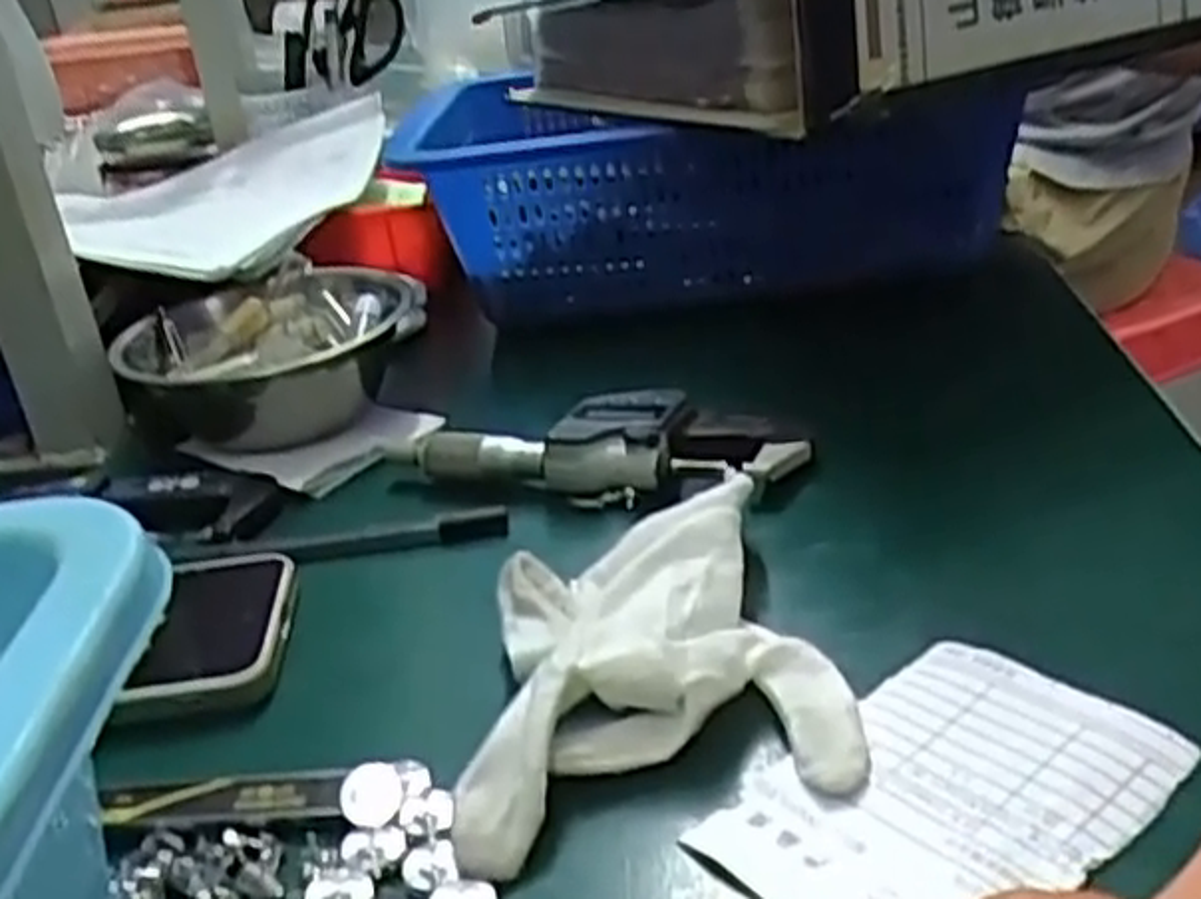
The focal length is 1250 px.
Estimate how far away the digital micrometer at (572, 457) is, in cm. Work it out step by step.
Opposite edges: (383, 454), (812, 441)
Physical span ~ 15.7 cm
Span in pixels = sqrt((812 - 383)**2 + (454 - 441)**2) = 429 px
Depth = focal length * physical span / span in pixels = 1250 * 15.7 / 429 = 45.7 cm
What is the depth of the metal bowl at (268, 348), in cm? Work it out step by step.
Opposite edges: (113, 370), (426, 293)
Physical span ~ 14.4 cm
Span in pixels = sqrt((426 - 113)**2 + (370 - 293)**2) = 322 px
Depth = focal length * physical span / span in pixels = 1250 * 14.4 / 322 = 55.9 cm
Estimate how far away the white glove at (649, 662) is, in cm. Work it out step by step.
Opposite edges: (451, 828), (863, 725)
Physical span ~ 11.7 cm
Span in pixels = sqrt((863 - 451)**2 + (828 - 725)**2) = 425 px
Depth = focal length * physical span / span in pixels = 1250 * 11.7 / 425 = 34.4 cm
